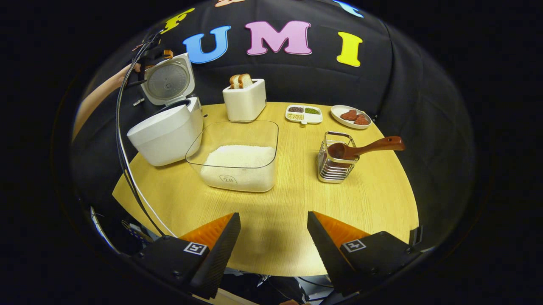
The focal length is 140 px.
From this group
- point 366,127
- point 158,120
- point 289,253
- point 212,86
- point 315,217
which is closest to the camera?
point 315,217

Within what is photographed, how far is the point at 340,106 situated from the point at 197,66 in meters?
0.892

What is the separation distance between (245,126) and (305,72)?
0.583m

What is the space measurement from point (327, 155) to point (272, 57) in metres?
0.691

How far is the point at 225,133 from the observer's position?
1.268 feet

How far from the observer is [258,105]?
1.760 feet

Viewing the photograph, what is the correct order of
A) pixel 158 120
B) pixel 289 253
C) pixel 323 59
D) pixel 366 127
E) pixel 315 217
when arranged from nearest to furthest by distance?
1. pixel 315 217
2. pixel 289 253
3. pixel 158 120
4. pixel 366 127
5. pixel 323 59

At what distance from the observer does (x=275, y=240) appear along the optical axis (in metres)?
0.228

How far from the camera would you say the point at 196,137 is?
380mm

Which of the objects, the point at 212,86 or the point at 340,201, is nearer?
the point at 340,201

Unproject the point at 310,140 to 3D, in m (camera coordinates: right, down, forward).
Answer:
(0.130, -0.060, 0.448)

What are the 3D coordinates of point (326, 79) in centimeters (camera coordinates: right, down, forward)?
(31.9, -51.7, 64.4)

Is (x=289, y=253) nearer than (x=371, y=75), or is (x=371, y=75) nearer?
(x=289, y=253)

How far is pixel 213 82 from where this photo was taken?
2.229 feet

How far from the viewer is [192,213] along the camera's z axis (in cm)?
26.8

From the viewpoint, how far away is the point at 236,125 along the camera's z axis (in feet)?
1.197

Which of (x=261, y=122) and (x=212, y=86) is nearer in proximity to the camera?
(x=261, y=122)

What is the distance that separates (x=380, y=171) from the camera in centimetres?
32.9

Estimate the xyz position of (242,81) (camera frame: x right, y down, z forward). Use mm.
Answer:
(-116, -320, 439)

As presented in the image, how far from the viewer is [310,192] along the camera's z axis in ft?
1.006

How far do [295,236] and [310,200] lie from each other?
0.330 feet

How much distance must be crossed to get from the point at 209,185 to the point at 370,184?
1.448 ft

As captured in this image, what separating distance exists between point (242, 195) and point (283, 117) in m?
0.412
